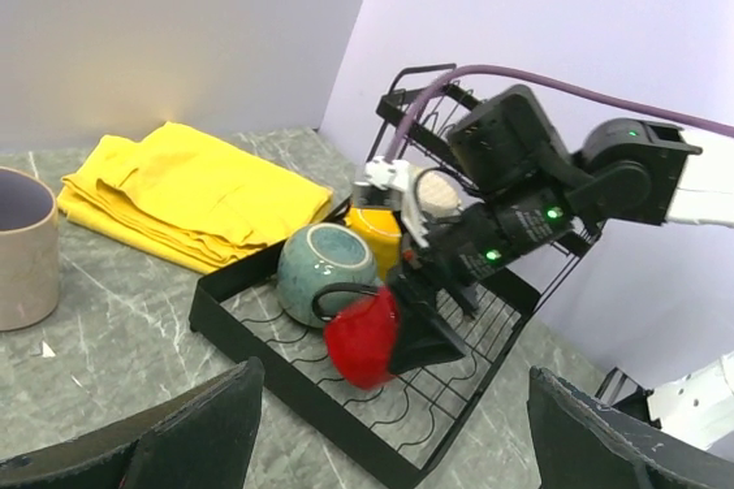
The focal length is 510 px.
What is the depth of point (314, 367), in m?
0.54
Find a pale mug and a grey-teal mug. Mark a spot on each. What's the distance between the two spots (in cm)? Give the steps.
Pale mug: pixel (436, 194), depth ≈ 68.1 cm
Grey-teal mug: pixel (323, 267), depth ≈ 52.3 cm
Difference across the image ≈ 16.6 cm
Depth difference = 68.1 − 52.3 = 15.8 cm
Straight-line distance = √(difference across the image² + depth difference²) = √(16.6² + 15.8²) = 22.9 cm
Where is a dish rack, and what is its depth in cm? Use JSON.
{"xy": [293, 394], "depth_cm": 47.7}
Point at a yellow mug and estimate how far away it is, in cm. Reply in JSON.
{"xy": [379, 234], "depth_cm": 60.1}
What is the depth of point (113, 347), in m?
0.48
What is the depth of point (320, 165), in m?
0.89
